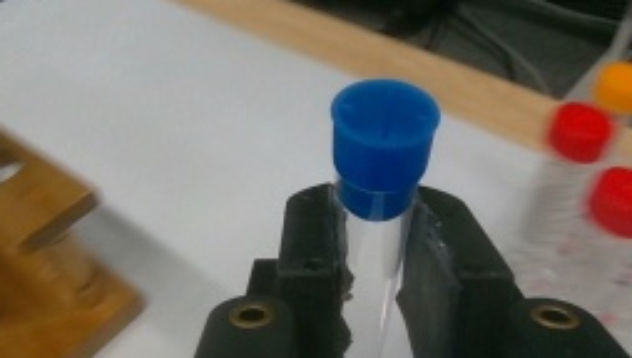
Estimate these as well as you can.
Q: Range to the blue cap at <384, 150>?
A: 6.8 centimeters, roughly.
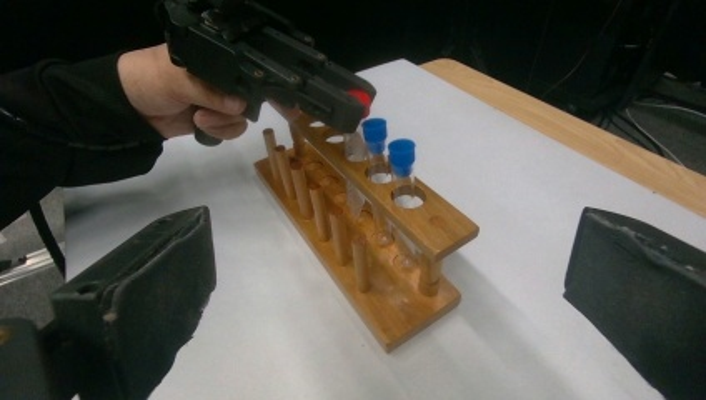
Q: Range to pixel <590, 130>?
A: 46.1 centimeters, roughly.
